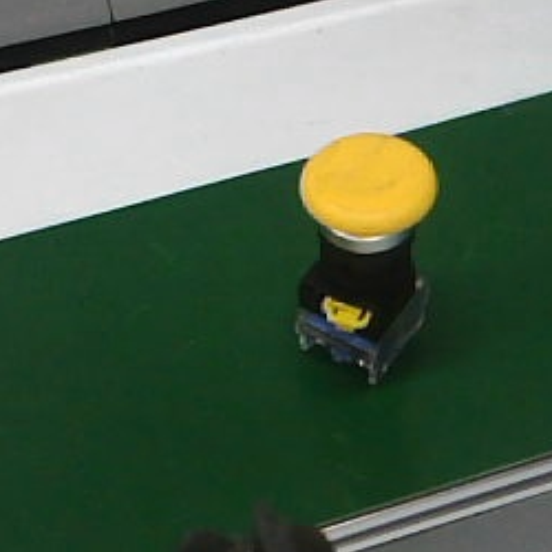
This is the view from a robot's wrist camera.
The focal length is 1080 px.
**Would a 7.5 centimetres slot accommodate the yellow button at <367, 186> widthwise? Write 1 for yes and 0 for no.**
1

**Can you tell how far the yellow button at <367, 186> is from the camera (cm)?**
28.9 centimetres

